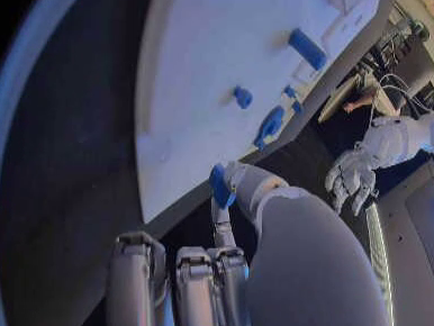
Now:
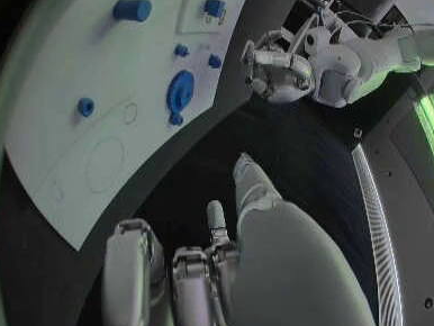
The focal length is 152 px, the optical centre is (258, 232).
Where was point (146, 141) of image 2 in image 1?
[234, 152]
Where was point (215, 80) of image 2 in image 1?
[287, 120]
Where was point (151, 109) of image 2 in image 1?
[251, 127]
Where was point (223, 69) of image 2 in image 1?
[295, 113]
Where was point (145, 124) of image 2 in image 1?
[242, 137]
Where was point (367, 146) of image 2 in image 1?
[381, 207]
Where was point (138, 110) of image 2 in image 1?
[246, 124]
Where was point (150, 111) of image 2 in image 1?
[249, 128]
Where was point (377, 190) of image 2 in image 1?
[385, 251]
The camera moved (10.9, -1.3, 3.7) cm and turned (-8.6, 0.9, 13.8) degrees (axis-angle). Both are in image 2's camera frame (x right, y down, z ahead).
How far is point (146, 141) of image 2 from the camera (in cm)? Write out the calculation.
Match in image 1: (234, 152)
Lens distortion: too large to triangulate
Estimated depth: about 19.3 cm
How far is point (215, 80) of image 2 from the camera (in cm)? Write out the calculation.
Match in image 1: (287, 120)
Lens distortion: too large to triangulate
Estimated depth: about 28.0 cm
